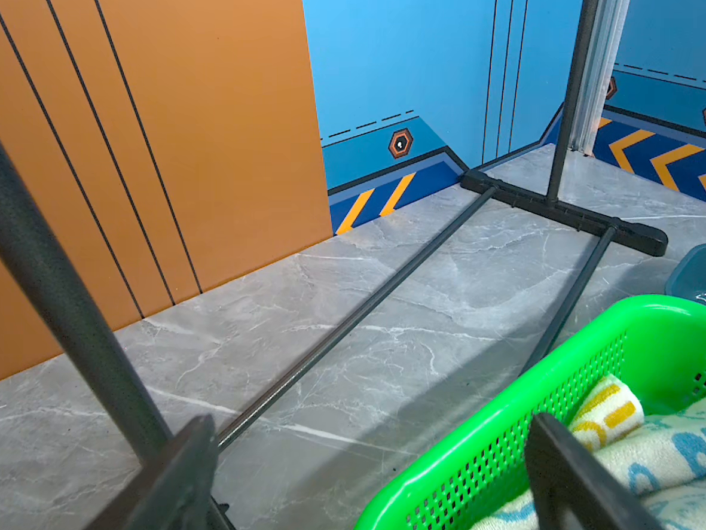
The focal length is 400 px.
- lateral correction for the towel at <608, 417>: Right.
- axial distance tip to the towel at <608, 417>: 5.8 inches.
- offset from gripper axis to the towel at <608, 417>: Right: 7.1 inches; down: 7.5 inches.
